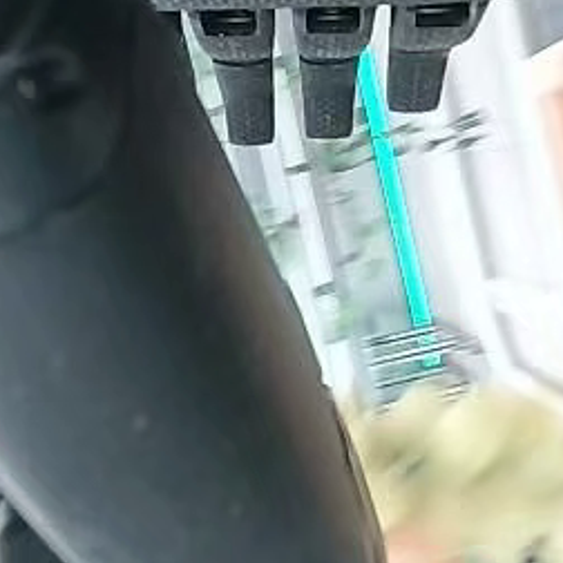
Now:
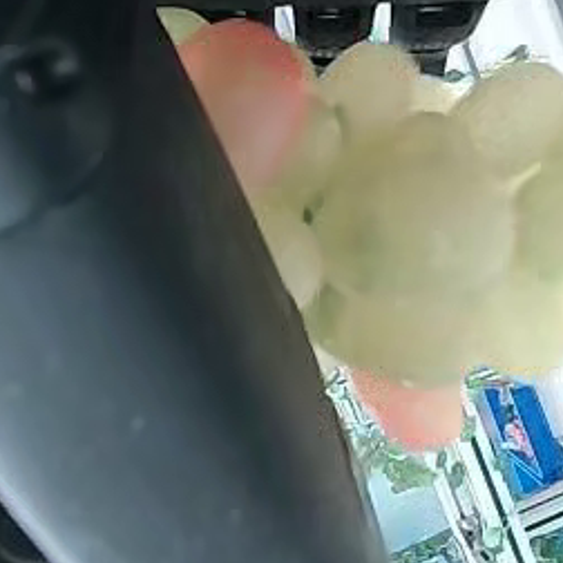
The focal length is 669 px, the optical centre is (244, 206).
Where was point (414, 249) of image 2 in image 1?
hidden
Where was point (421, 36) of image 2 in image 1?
on the gripper
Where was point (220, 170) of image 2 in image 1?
on the gripper
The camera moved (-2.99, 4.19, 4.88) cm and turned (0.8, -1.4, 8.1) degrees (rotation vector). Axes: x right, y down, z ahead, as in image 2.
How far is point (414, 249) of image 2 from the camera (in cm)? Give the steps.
Same point in image 1: hidden, so can't triangulate
Depth ≈ 9.2 cm
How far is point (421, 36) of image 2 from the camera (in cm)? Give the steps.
Same point in image 1: it moves with the camera, so can't triangulate
Depth ≈ 12.1 cm
